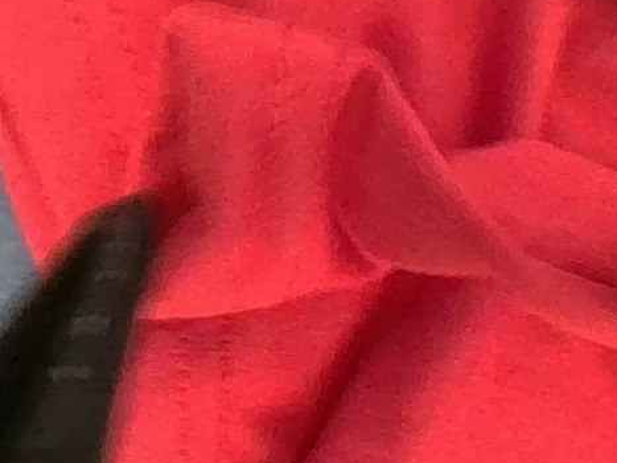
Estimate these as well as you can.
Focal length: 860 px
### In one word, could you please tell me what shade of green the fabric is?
Red

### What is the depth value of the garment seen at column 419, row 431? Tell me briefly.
15.1 cm or so.

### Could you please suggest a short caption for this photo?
Gripper beside rumpled red fabric

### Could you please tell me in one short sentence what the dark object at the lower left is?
It looks like a black finger of the gripper.

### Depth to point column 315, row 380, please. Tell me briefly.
15.6 cm.

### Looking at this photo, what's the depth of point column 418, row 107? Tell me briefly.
Close to 14.6 cm.

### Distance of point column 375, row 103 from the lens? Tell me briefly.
13.5 cm, roughly.

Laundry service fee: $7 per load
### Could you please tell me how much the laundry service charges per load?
$7 per load

